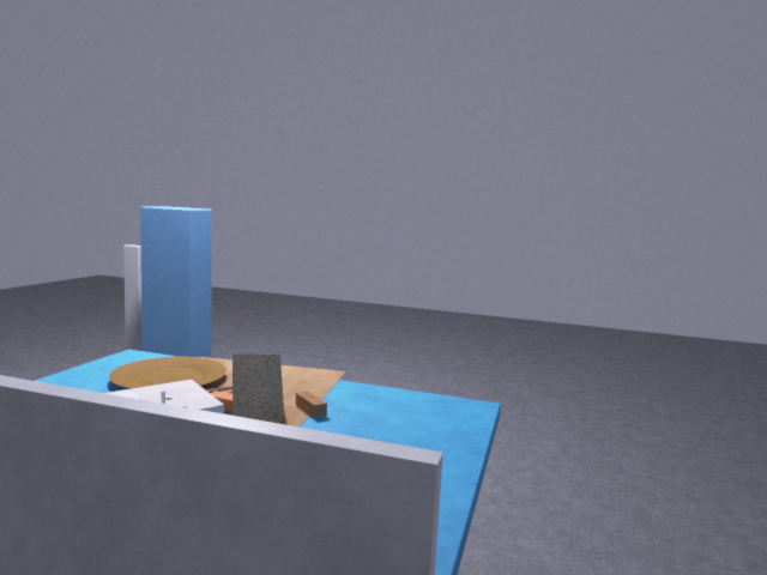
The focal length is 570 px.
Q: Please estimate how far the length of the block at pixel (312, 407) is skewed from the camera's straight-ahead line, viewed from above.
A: About 35°.
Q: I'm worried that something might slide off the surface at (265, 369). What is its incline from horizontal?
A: About 90°.
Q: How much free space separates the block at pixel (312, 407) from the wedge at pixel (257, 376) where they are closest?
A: About 2.8 centimeters.
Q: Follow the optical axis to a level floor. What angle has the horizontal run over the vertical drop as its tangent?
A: About 81°.
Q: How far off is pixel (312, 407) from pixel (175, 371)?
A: About 37.4 centimeters.
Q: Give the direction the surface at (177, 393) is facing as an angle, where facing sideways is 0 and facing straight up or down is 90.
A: About 90°.
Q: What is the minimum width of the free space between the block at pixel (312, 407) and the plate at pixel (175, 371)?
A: About 18.7 centimeters.
